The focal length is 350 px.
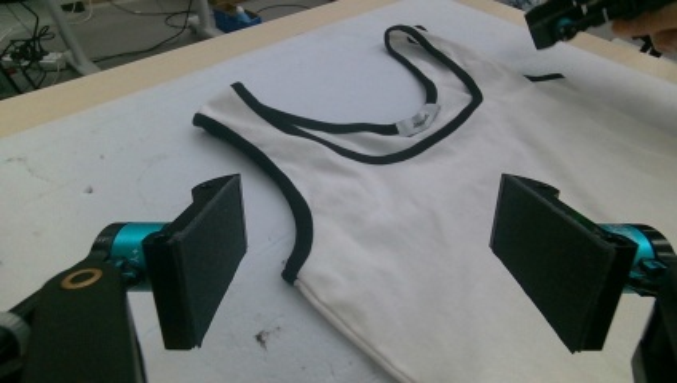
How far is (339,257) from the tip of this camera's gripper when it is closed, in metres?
0.10

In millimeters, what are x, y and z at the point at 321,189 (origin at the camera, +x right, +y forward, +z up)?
(-12, 242, 2)

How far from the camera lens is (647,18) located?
282 mm

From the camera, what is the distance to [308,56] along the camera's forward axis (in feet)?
1.21

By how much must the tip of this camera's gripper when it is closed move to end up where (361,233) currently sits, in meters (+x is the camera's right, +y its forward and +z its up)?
(0.005, 0.107, -0.019)

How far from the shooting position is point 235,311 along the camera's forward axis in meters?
0.18

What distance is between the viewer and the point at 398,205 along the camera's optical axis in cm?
23.7

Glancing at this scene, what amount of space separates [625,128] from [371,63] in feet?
0.81

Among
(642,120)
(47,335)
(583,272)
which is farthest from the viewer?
(642,120)

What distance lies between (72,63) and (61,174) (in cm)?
162.5

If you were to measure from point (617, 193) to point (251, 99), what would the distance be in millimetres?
291

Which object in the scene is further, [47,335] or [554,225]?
[554,225]

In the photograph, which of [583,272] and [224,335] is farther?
[224,335]

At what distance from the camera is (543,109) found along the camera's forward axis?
33.0 centimetres

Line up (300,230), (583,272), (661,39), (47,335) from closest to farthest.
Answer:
1. (47,335)
2. (583,272)
3. (300,230)
4. (661,39)

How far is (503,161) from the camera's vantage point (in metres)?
0.28

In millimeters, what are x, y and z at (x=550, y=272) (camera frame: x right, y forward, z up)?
(50, 82, -19)

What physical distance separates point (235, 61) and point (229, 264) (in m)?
0.31

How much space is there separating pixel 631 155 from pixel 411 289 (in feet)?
0.80

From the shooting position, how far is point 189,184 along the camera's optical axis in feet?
0.78

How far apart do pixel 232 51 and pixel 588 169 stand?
36.5 centimetres

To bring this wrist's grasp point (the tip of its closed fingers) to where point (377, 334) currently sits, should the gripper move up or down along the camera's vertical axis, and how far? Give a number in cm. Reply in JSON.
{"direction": "down", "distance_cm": 6.6}

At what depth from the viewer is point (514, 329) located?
7.27 inches

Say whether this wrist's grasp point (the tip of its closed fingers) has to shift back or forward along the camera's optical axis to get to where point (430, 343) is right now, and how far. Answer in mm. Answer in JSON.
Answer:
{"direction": "forward", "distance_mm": 63}

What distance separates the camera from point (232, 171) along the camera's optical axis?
9.82 inches

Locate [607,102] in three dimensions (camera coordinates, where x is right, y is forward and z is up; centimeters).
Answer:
(27.1, 34.6, 8.9)

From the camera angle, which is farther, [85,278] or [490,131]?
[490,131]
